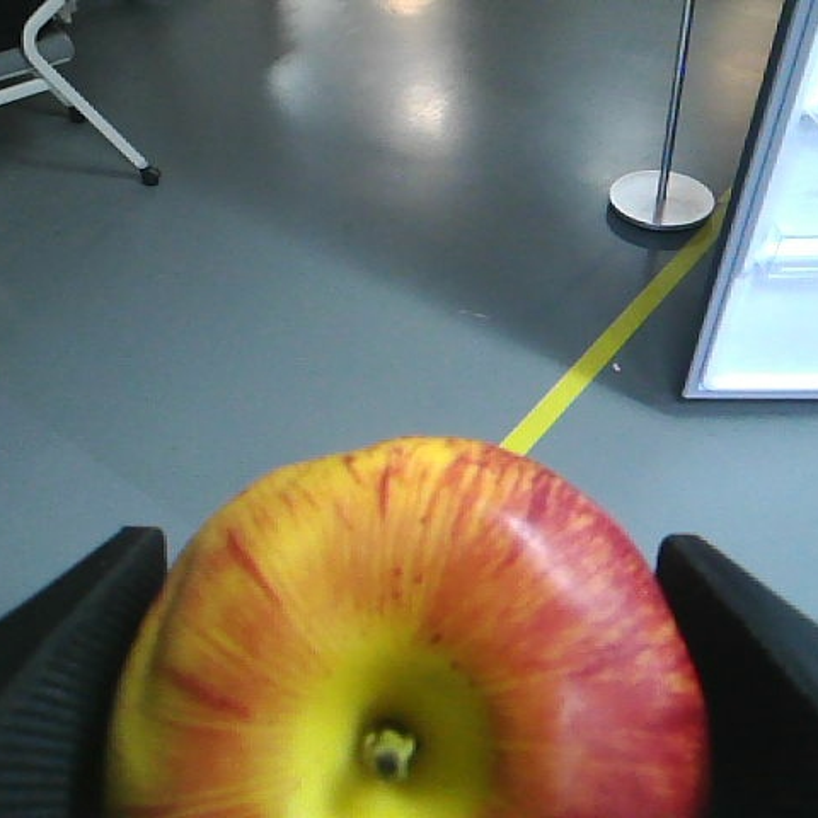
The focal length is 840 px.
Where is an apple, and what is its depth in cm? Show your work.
Location: (411, 629)
Edges: (142, 627), (675, 627)
Apparent size = 675 − 142 = 533 px
Physical size ≈ 6.0 cm
Distance = focal length × physical size ÷ apparent size = 840 × 6.0 ÷ 533 = 9.5 cm
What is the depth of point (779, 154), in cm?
128.0
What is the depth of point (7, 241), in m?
2.25
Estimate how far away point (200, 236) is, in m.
2.25
